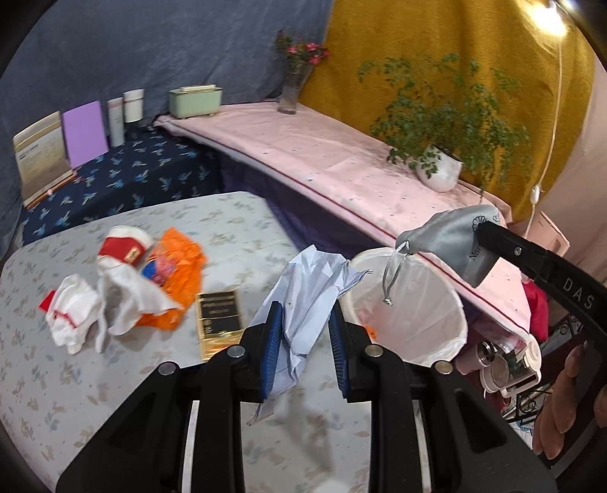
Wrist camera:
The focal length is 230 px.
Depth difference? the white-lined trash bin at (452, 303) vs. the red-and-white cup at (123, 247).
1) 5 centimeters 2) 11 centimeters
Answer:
2
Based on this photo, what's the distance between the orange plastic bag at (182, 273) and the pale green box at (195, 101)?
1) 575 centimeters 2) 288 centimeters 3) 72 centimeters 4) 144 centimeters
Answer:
3
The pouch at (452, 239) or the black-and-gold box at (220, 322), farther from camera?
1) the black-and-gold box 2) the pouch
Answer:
1
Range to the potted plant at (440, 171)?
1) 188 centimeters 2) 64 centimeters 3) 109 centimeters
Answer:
2
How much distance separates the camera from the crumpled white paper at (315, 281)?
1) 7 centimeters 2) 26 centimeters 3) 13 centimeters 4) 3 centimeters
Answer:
3
